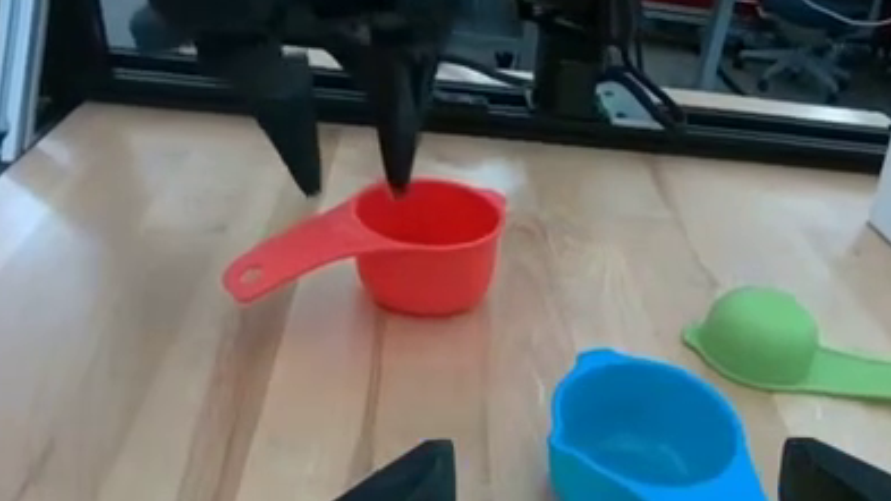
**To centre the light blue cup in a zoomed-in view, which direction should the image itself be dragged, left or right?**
Left.

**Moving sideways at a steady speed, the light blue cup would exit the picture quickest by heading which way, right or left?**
Right.

